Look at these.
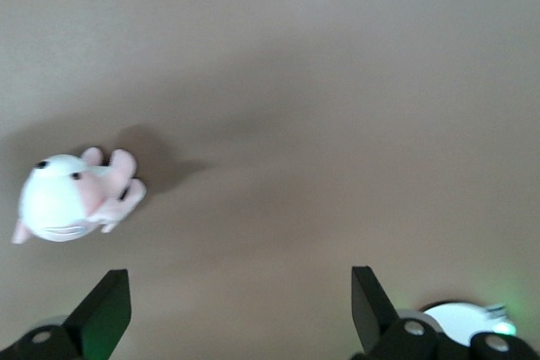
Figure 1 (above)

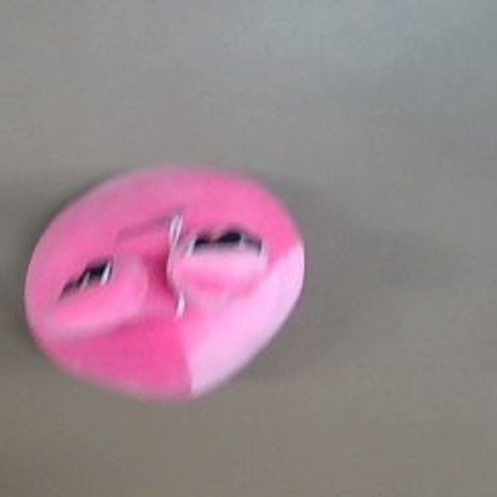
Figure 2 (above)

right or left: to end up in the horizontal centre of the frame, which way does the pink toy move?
Right.
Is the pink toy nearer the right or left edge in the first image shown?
Left.
